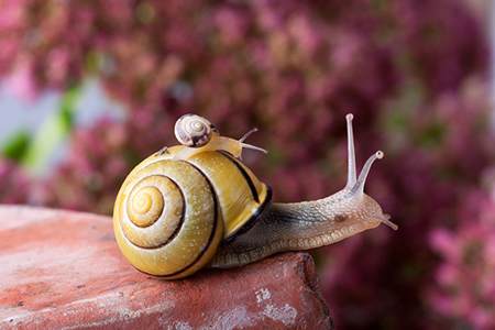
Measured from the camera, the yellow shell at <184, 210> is 19.0 centimeters away.
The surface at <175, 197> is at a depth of 19.0 centimeters.
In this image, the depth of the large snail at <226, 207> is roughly 19.2 centimeters.
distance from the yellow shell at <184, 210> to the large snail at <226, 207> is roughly 0.6 centimeters
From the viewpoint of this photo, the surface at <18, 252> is 21.1 centimeters away.
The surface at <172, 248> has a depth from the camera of 18.9 centimeters.
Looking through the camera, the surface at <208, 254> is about 19.1 centimeters away.
